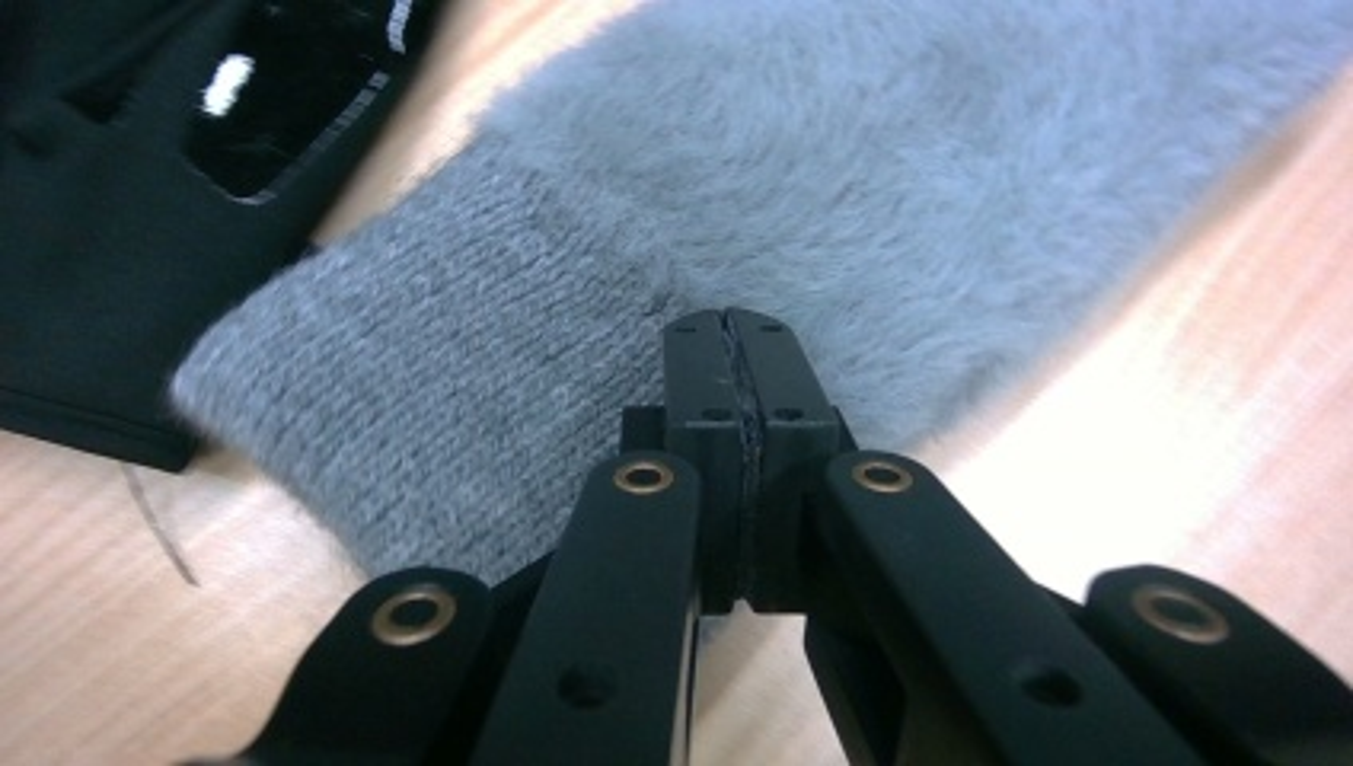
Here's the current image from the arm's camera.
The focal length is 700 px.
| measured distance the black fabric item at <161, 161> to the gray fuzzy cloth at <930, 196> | 14cm |
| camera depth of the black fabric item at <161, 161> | 12cm |
